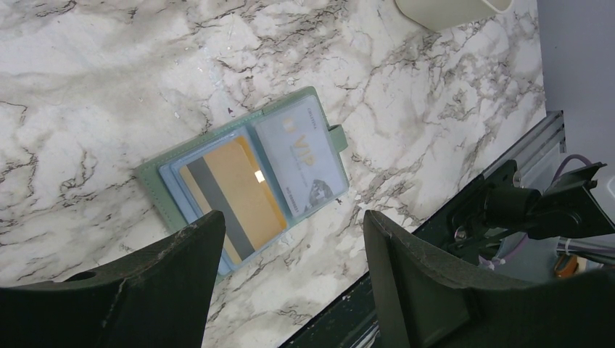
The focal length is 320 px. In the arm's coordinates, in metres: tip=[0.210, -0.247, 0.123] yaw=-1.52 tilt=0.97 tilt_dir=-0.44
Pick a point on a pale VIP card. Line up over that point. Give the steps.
Pale VIP card: at (293, 133)
Spot straight below the gripper: (222, 197)
Offset right in the image ≈ 0.059 m
Offset up in the image ≈ 0.048 m
Image right, in the arm's axes = (cos(yaw), sin(yaw)) = (cos(-1.52), sin(-1.52)) = (0.051, -0.999)
Image up, in the arm's axes = (-sin(yaw), cos(yaw)) = (0.999, 0.051)
Move = offset right × image right + offset up × image up = 0.059 × (0.051, -0.999) + 0.048 × (0.999, 0.051) = (0.051, -0.056) m
Goal = tip + move = (0.210, -0.247) + (0.051, -0.056) = (0.261, -0.303) m
Length of the move = √(0.051² + (-0.056)²) = 0.076 m
Lined up before moving (within 0.02 m)? 0.076 ≥ 0.02, so no
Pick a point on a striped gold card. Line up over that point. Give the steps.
Striped gold card: at (223, 177)
Spot straight below the gripper: (222, 197)
Offset right in the image ≈ 0.001 m
Offset up in the image ≈ 0.014 m
Image right, in the arm's axes = (cos(yaw), sin(yaw)) = (cos(-1.52), sin(-1.52)) = (0.051, -0.999)
Image up, in the arm's axes = (-sin(yaw), cos(yaw)) = (0.999, 0.051)
Move = offset right × image right + offset up × image up = 0.001 × (0.051, -0.999) + 0.014 × (0.999, 0.051) = (0.014, 0.000) m
Goal = tip + move = (0.210, -0.247) + (0.014, 0.000) = (0.224, -0.247) m
Length of the move = √(0.014² + 0.000²) = 0.014 m
Lined up before moving (within 0.02 m)? 0.014 < 0.02, so yes
